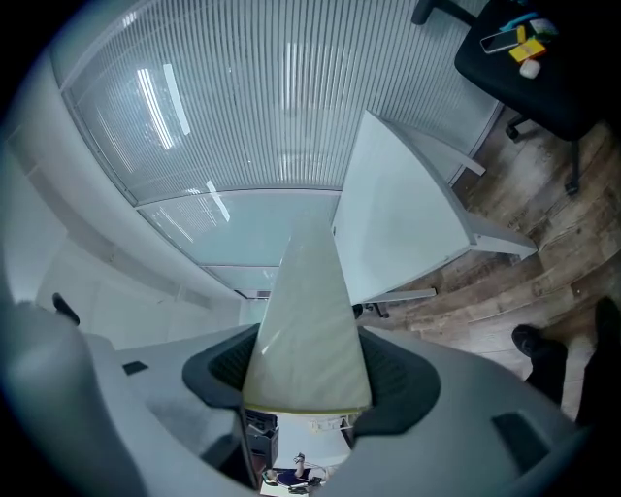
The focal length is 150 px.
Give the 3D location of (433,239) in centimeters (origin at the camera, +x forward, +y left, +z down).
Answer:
(20.6, -20.4, -2.1)

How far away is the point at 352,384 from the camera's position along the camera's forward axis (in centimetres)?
6.6

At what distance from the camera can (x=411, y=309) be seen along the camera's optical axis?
3.588ft

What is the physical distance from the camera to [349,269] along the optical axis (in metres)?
0.660

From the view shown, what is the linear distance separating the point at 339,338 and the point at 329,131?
713mm

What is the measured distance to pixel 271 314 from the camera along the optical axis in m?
0.105

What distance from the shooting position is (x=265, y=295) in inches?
127.15

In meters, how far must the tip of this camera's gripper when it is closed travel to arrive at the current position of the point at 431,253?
0.240

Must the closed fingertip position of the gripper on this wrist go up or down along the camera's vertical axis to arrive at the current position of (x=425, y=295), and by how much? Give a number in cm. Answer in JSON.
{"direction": "down", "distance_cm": 24.9}

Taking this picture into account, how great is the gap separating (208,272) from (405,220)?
2334mm

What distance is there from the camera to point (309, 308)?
109 mm

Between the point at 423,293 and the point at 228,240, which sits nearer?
the point at 423,293

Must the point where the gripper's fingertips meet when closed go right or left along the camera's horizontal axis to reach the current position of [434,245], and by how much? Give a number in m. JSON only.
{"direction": "right", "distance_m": 0.211}

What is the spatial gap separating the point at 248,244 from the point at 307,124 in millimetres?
1054

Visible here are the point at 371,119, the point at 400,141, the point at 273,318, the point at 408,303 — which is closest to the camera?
the point at 273,318

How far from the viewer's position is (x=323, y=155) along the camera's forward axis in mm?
618

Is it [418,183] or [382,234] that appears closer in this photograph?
[418,183]

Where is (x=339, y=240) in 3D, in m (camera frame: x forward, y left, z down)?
(0.862, -0.159, -0.069)

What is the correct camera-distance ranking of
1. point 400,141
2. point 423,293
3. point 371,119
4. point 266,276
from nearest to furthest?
point 400,141 → point 371,119 → point 423,293 → point 266,276

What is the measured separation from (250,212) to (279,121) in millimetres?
592

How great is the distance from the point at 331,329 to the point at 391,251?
12.03 inches

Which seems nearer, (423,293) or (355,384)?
(355,384)

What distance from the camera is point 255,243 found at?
1.251 m

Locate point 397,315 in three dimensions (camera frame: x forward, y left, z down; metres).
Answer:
(1.290, -0.857, 0.648)

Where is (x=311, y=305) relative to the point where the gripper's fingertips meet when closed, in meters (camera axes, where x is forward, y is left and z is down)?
(0.005, -0.007, -0.011)

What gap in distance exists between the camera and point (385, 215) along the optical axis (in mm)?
358

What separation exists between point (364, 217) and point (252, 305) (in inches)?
134.53
